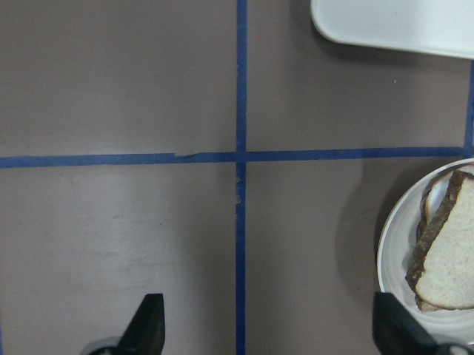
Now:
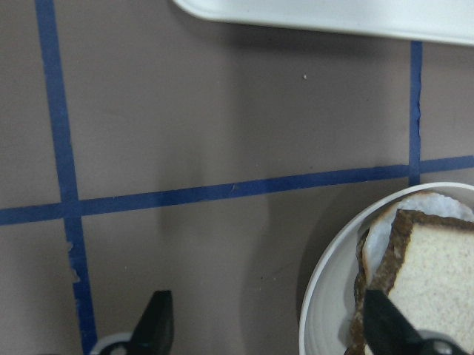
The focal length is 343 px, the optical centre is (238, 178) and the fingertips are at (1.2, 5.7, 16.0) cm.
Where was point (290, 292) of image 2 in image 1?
[371, 228]
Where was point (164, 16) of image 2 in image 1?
[309, 39]
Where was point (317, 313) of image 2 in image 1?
[389, 245]
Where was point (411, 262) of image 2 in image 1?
[461, 204]
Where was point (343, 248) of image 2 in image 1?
[411, 201]
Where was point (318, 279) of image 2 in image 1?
[393, 220]
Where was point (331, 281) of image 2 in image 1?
[400, 223]
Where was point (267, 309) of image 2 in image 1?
[354, 238]
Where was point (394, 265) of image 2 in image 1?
[449, 206]
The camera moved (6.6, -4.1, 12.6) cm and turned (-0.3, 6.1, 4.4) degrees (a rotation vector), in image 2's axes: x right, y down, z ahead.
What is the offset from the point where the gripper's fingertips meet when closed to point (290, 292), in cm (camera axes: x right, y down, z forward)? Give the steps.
In image 1: (371, 228)
Lens distortion: small
Corrected for the turn = (371, 228) rotated by (0.3, -6.1, -4.4) degrees = (334, 216)
Disparity in y = 216 − 292 = -76 px
Pixels from centre = 216 − 178 = 38 px
Depth = (focal length × move down − pixels from centre × move ahead) ÷ disparity = (343 × (-4.1) − 38 × 12.6) ÷ (-76) = (-1406.3 − 478.8) ÷ (-76) = -1885.1 ÷ (-76) = 24.8 cm
Right of the camera = (x − centre x) × depth ÷ focal length = (290 − 238) × 24.8 ÷ 343 = 3.8 cm
Down from the camera = (y − centre y) × depth ÷ focal length = (292 − 178) × 24.8 ÷ 343 = 8.2 cm
Offset = (right, down, depth) − fingertips = (3.8, 8.2, 24.8) − (1.2, 5.7, 16.0) = (2.6, 2.5, 8.8) cm
If I closed now, would that point be between the fingertips? no
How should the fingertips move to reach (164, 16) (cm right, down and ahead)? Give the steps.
In image 1: (309, 39)
Lens distortion: small
Corrected for the turn = (309, 39) rotated by (0.3, -6.1, -4.4) degrees = (261, 35)
Disparity in x = 261 − 164 = 97 px
Pixels from centre = 261 − 238 = 23 px
Depth = (focal length × move right − pixels from centre × move ahead) ÷ disparity = (343 × 6.6 − 23 × 12.6) ÷ 97 = (2263.8 − 289.8) ÷ 97 = 1974 ÷ 97 = 20.4 cm
Right of the camera = (x − centre x) × depth ÷ focal length = (164 − 238) × 20.4 ÷ 343 = -4.4 cm
Down from the camera = (y − centre y) × depth ÷ focal length = (16 − 178) × 20.4 ÷ 343 = -9.6 cm
Offset = (right, down, depth) − fingertips = (-4.4, -9.6, 20.4) − (1.2, 5.7, 16.0) = (-5.6, -15.3, 4.4) cm
If I closed now, would that point be between the fingertips? no
